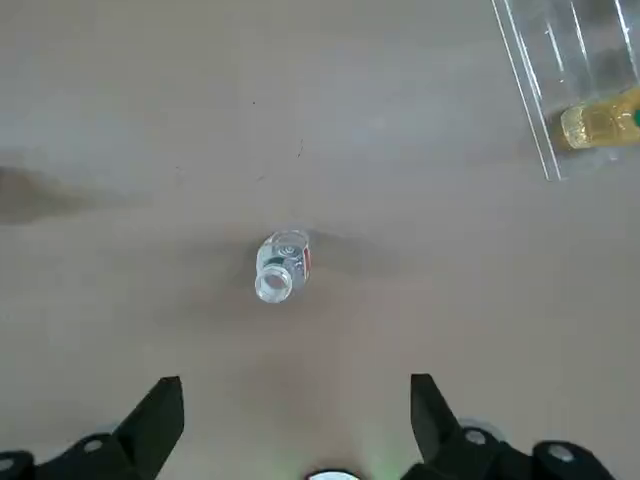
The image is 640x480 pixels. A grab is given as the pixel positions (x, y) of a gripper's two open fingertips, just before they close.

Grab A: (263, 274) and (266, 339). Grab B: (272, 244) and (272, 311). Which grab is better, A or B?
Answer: B

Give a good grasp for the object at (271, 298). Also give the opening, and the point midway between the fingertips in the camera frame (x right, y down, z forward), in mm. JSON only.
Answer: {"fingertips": [[248, 279], [307, 276]], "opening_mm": 70, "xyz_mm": [-51, 43, 457]}

